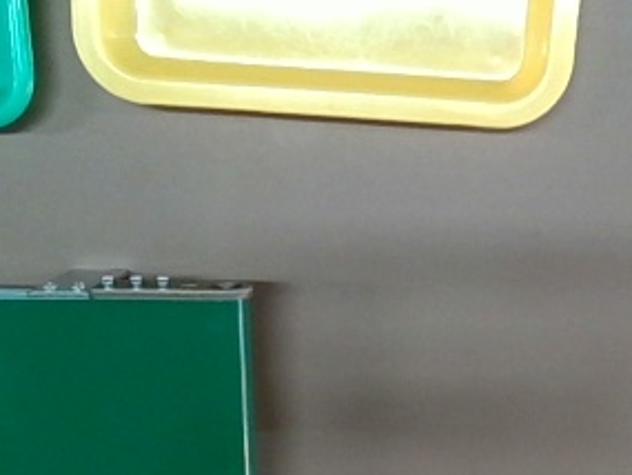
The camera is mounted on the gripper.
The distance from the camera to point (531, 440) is 20.3in.
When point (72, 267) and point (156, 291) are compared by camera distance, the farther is point (72, 267).
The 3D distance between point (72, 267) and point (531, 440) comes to 11.7in.
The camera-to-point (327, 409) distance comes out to 20.8in.
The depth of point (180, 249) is 20.7in.
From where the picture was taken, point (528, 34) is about 18.8in away.
